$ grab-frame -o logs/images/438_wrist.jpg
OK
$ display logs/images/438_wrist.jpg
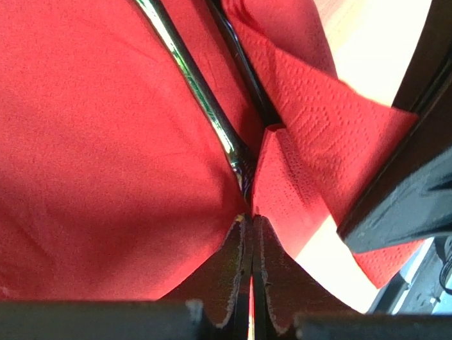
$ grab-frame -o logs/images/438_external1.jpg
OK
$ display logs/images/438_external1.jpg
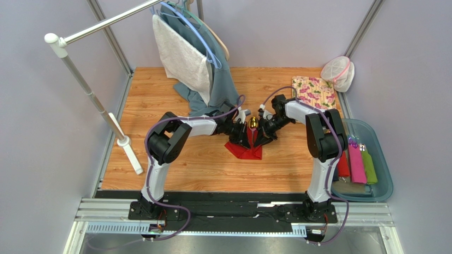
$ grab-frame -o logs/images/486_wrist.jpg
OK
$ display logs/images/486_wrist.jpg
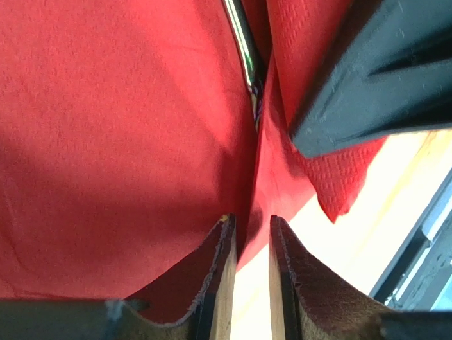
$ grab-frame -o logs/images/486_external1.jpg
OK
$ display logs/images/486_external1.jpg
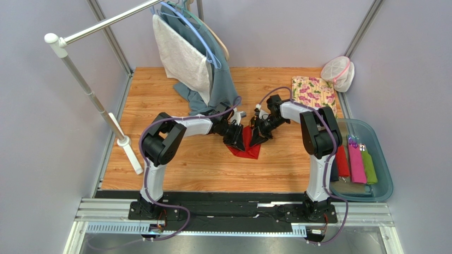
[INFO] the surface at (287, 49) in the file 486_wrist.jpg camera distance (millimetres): 112
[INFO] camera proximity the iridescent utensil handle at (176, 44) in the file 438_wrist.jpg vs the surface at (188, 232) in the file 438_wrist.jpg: iridescent utensil handle at (176, 44) in the file 438_wrist.jpg
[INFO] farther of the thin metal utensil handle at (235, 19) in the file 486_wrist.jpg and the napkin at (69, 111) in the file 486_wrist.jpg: thin metal utensil handle
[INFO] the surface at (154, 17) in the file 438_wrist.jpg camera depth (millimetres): 107
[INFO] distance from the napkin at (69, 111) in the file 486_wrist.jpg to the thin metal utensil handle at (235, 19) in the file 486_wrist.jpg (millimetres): 54
